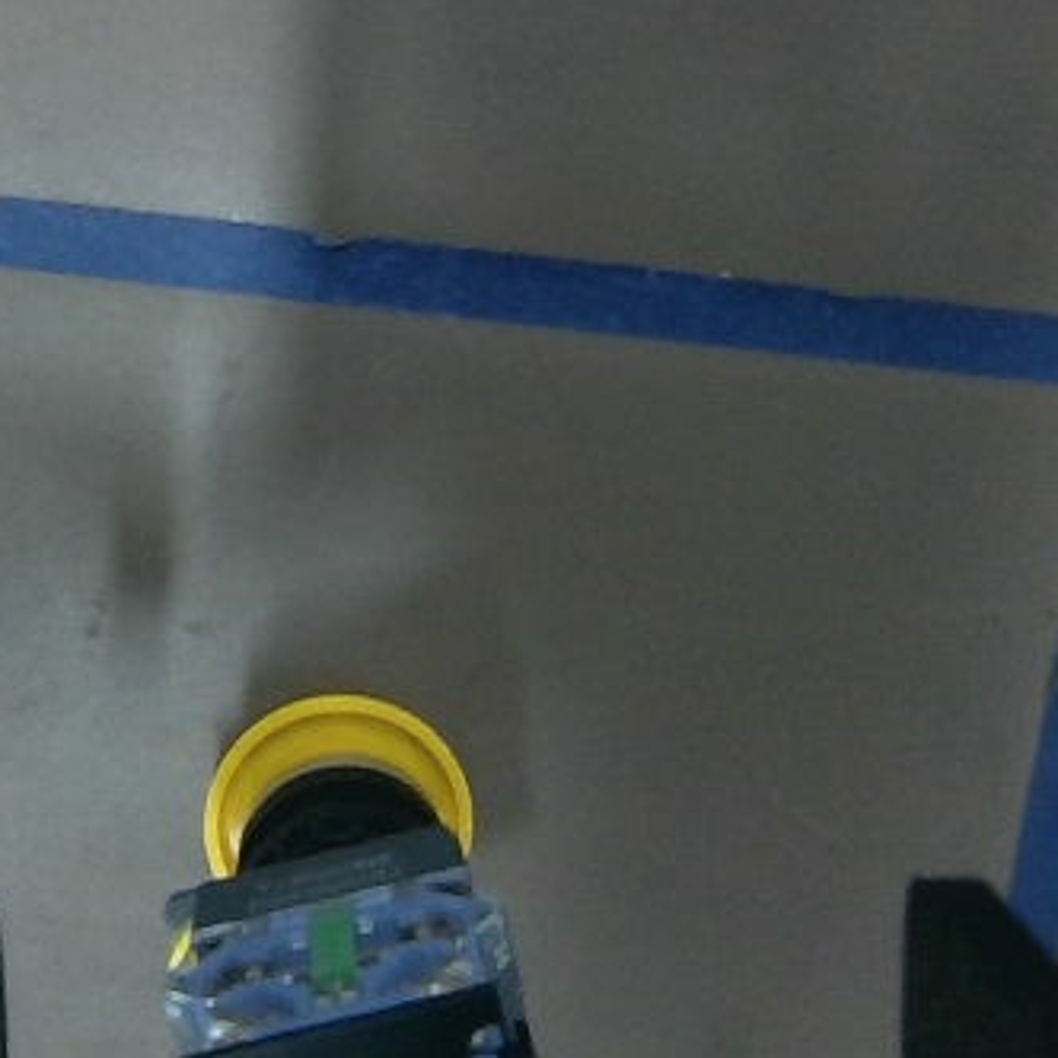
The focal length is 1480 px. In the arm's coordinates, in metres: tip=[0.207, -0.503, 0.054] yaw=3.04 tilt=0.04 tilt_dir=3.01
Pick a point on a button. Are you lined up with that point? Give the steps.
Button: at (336, 893)
Going straight down, the gripper lands at: (442, 915)
Error right in the image ~ -0.012 m
Error up in the image ~ -0.001 m
Image right, in the arm's axes = (cos(yaw), sin(yaw)) = (cos(3.04), sin(3.04)) = (-0.995, 0.101)
Image up, in the arm's axes = (-sin(yaw), cos(yaw)) = (-0.101, -0.995)
Move = error right * image right + error up * image up = -0.012 * (-0.995, 0.101) + (-0.001) * (-0.101, -0.995) = (0.012, 0.000) m
Goal = tip + move = (0.207, -0.503) + (0.012, 0.000) = (0.219, -0.503) m
Distance to move = sqrt(0.012**2 + 0.000**2) = 0.012 m
Lined up (within 0.02 m)? 0.012 < 0.02, so yes
